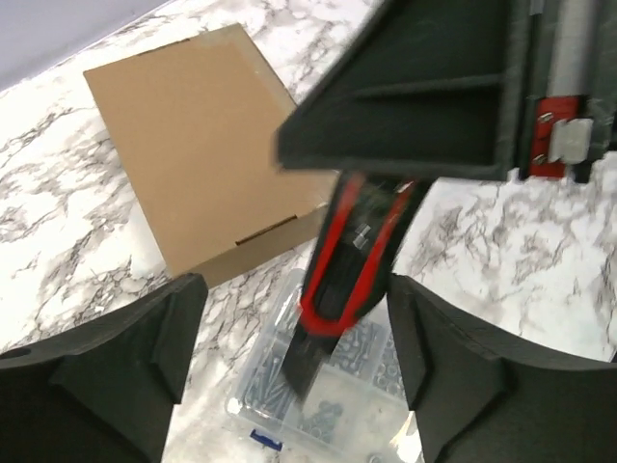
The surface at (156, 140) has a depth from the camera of 367 millimetres.
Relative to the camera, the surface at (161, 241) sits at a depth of 324 millimetres.
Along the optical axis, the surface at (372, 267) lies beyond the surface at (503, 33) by 48 millimetres.
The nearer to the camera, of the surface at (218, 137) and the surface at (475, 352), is the surface at (475, 352).
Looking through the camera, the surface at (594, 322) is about 387 millimetres away.
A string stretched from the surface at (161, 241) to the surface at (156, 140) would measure 109 millimetres.
